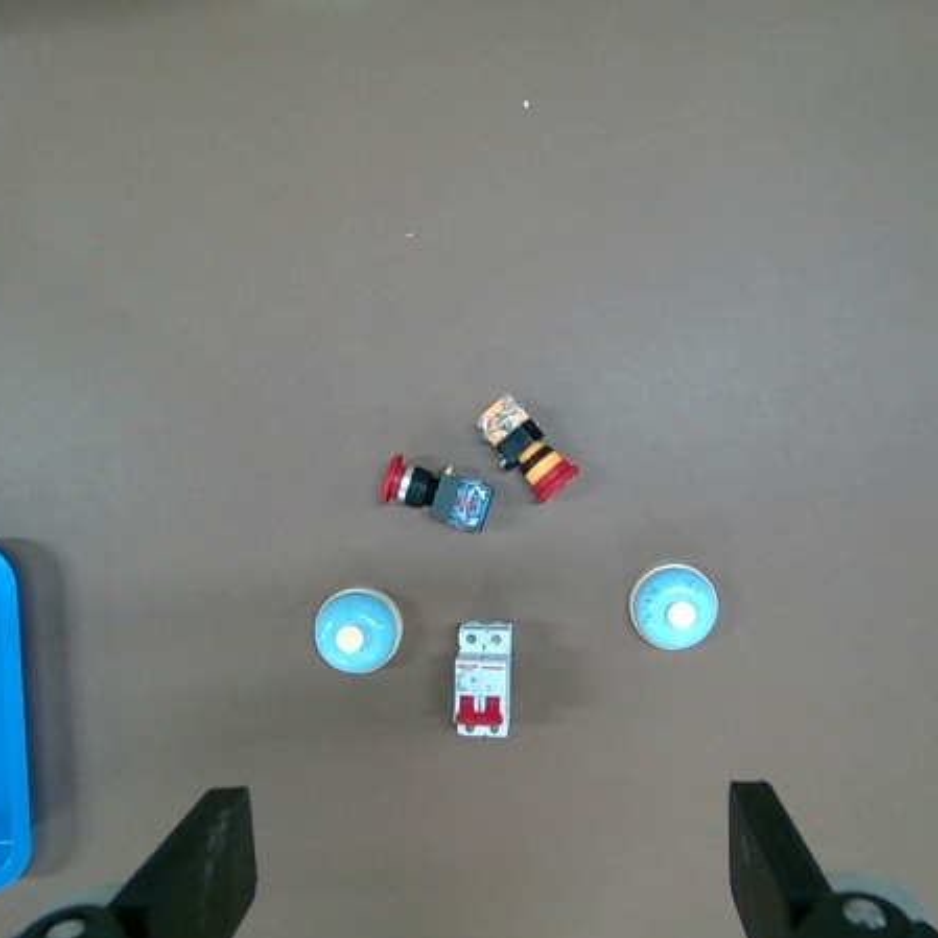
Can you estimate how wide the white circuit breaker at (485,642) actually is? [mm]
35mm
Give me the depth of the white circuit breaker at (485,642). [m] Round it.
0.57m
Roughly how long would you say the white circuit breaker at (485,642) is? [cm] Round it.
8cm
